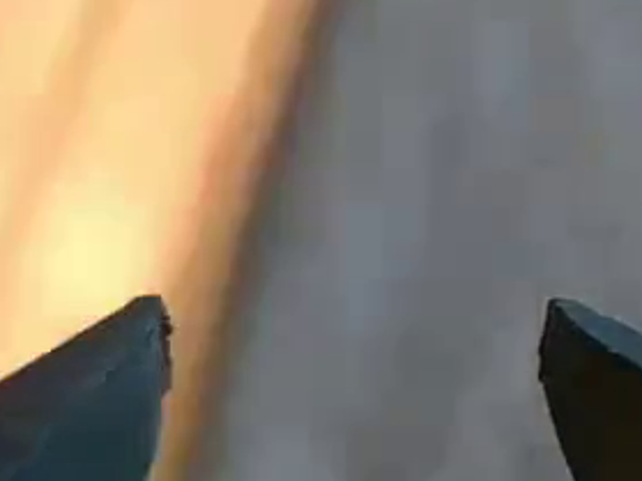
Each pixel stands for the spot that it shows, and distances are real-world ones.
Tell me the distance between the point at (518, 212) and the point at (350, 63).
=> 6.3cm
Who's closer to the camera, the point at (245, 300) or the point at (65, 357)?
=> the point at (65, 357)
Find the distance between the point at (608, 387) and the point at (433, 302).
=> 11.3cm
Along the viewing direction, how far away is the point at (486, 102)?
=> 21.3cm
